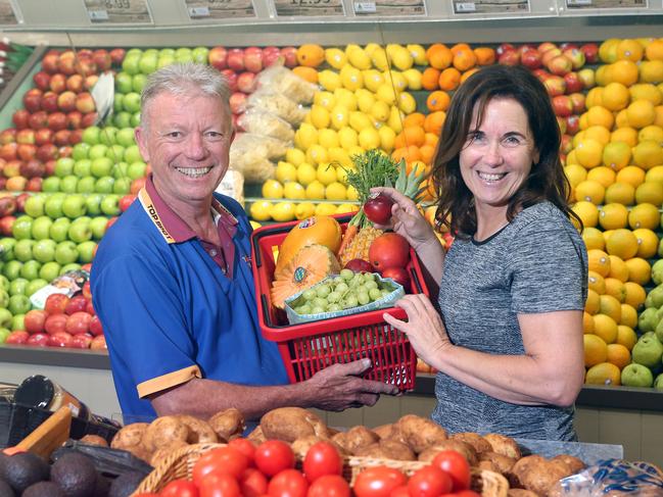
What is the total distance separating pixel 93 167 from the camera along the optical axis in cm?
506

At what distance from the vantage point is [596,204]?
4320 mm

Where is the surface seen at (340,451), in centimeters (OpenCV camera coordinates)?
(2, 45, 183)

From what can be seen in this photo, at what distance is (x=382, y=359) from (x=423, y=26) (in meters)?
2.58

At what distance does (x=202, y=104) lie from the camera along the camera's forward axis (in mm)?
2631

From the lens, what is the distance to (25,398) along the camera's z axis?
85.6 inches

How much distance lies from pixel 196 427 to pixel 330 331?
57 centimetres

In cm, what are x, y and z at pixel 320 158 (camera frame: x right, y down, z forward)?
(-6, -50, 467)

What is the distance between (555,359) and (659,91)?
2.74 m

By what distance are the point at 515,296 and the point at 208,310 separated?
0.94 meters

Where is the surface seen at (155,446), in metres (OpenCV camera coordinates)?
(-0.41, 0.47, 1.96)

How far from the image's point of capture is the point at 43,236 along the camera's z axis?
4969mm

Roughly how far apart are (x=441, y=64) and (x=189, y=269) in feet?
8.42

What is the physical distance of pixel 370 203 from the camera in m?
2.84

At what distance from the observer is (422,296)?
2.40 m

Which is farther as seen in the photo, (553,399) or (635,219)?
(635,219)

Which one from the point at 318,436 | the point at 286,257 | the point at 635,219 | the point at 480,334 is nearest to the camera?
the point at 318,436

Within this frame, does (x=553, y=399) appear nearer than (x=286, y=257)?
Yes

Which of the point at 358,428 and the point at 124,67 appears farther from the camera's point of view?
the point at 124,67

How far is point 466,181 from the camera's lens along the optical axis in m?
2.47

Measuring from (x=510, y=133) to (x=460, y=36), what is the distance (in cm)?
246

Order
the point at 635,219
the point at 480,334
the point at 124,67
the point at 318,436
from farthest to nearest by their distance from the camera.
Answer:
the point at 124,67, the point at 635,219, the point at 480,334, the point at 318,436

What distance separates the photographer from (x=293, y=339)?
2447 mm
